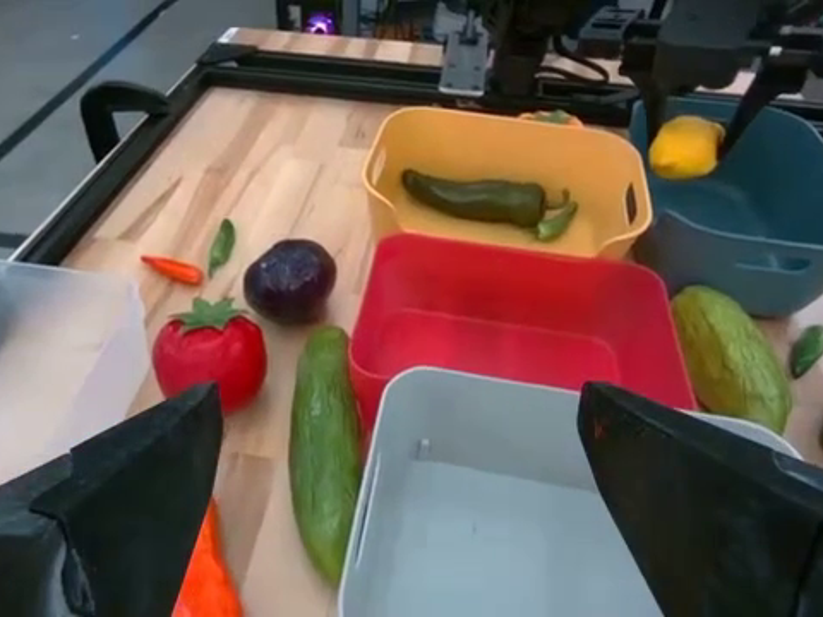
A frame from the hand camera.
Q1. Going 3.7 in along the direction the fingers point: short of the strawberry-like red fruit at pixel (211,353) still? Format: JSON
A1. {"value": true}

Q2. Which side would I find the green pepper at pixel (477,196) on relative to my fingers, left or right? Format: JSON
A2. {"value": "right"}

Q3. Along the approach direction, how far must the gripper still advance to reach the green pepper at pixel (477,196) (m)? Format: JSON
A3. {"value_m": 0.395}

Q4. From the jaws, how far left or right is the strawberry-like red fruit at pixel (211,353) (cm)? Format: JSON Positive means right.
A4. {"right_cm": -8.9}

